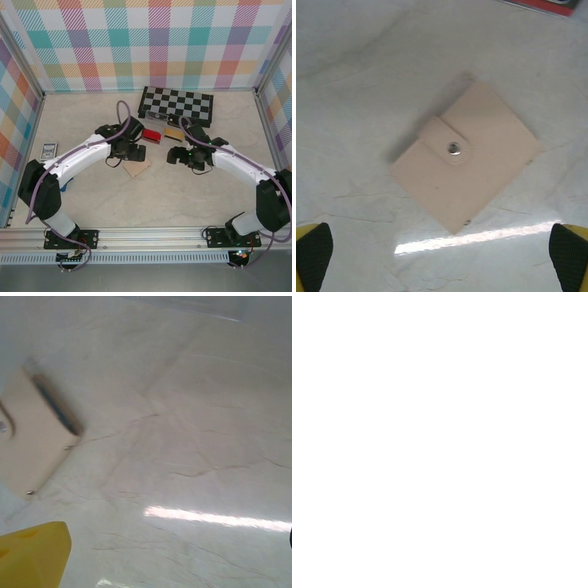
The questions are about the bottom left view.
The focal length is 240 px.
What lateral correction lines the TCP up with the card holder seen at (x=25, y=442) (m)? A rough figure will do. Seen from the wrist camera, the card holder seen at (x=25, y=442) is offset from the fingertips by 0.14 m to the left.
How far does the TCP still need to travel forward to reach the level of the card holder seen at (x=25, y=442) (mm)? For the fingertips to be even with the card holder seen at (x=25, y=442), the arm must advance 127 mm.
